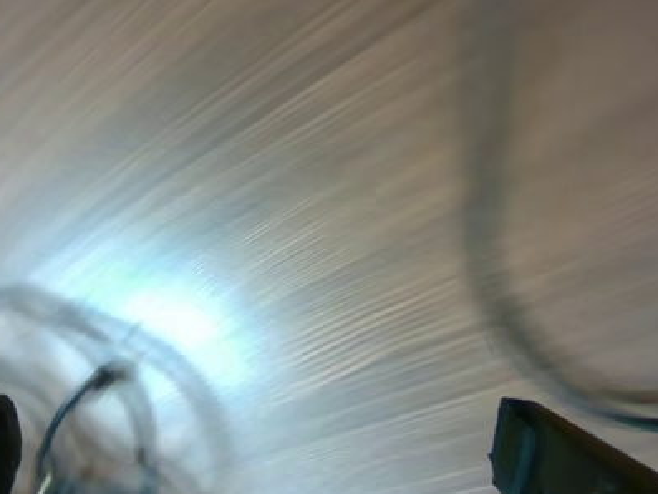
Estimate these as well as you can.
The distance from the camera to the point at (221, 461) comes out to 32 centimetres.
The point at (320, 146) and the point at (519, 14) differ in depth, and the closer of them is the point at (519, 14).
The estimated distance from the point at (221, 461) to the point at (320, 146) is 20 centimetres.
